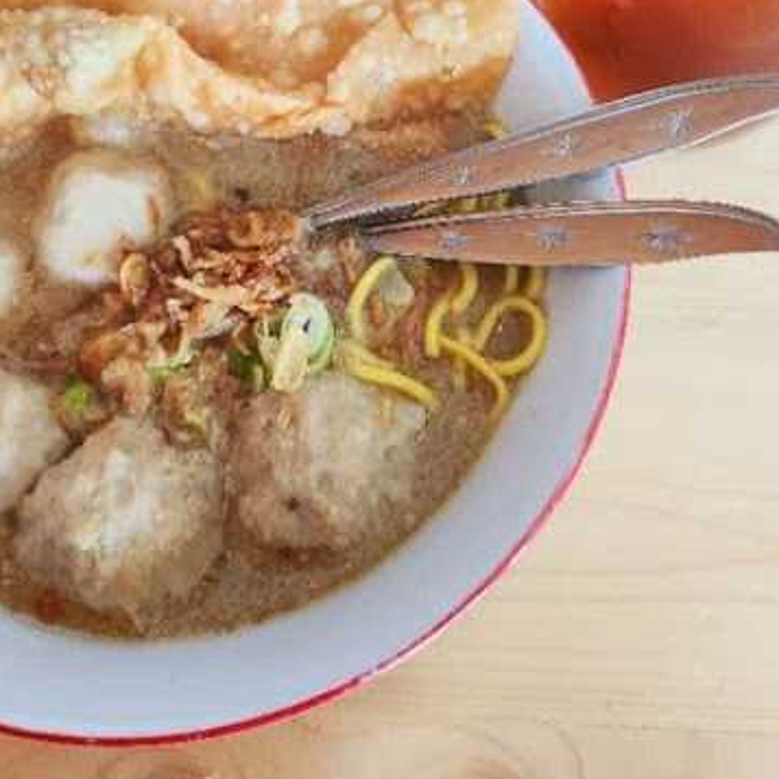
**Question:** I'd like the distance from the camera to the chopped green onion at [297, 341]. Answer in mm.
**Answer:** 435

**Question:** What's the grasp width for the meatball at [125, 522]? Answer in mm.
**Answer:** 41

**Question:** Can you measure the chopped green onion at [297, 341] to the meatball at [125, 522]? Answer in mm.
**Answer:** 51

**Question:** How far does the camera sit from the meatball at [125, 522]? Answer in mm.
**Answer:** 411

